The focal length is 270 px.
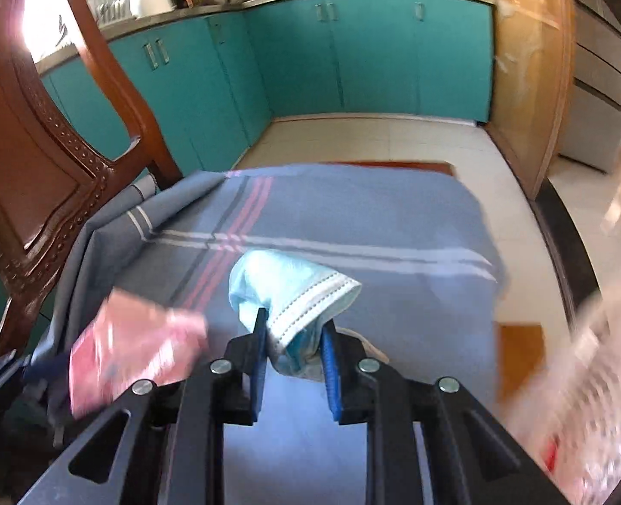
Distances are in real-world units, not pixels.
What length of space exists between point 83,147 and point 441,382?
378 mm

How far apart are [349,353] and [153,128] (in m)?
0.390

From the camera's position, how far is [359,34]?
3.124ft

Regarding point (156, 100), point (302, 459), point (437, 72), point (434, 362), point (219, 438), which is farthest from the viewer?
point (437, 72)

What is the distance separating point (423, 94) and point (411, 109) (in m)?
0.120

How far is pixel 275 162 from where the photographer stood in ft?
3.772

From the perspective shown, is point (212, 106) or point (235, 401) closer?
point (235, 401)

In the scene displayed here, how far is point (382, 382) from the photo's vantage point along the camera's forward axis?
67mm

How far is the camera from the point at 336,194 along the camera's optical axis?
10.10 inches

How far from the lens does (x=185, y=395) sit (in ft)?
0.189

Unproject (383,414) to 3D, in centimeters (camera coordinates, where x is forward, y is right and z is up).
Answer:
(5.5, 1.9, -4.0)

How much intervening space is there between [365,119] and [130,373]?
1.513m

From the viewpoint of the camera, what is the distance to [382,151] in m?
1.102

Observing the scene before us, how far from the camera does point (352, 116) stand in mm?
1343

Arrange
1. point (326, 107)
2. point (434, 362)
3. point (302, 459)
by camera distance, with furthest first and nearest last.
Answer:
1. point (326, 107)
2. point (434, 362)
3. point (302, 459)

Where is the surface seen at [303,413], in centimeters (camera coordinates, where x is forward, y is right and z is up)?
(14.2, -0.3, -10.0)

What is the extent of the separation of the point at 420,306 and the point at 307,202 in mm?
148

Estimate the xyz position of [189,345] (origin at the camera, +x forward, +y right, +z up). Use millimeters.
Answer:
(162, -83, -65)

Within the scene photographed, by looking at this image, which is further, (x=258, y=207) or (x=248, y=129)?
(x=248, y=129)

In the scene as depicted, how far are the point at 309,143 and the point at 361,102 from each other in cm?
40.1

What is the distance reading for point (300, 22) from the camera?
948 millimetres

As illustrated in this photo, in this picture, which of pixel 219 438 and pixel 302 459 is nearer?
pixel 219 438

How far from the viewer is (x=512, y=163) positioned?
0.900 metres
